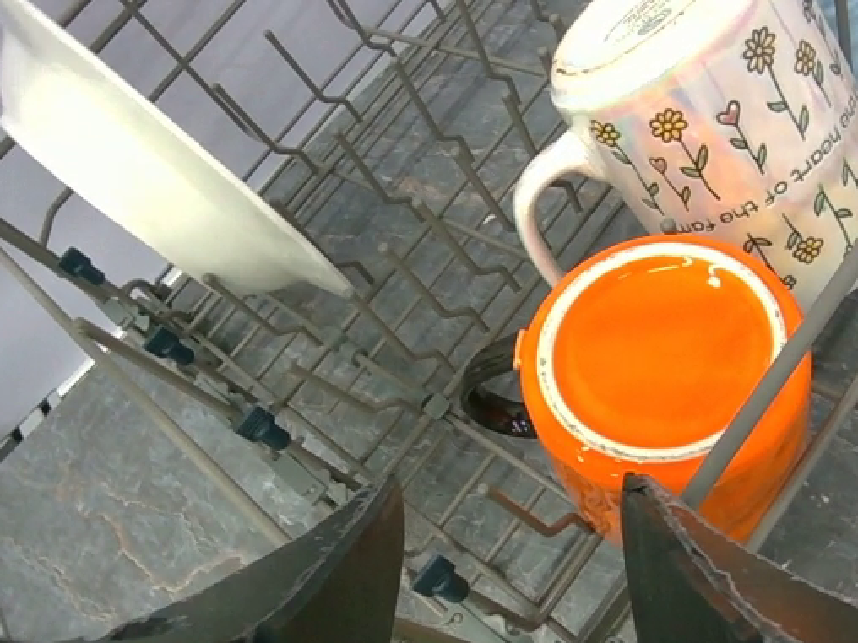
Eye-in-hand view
To slide the orange mug at (659, 329) to the nearest side edge of the photo, which way should it move, right or left? Answer: Right.
Facing the lens head-on, would the white plate at (78, 117) be off to your left or right? Answer: Right.
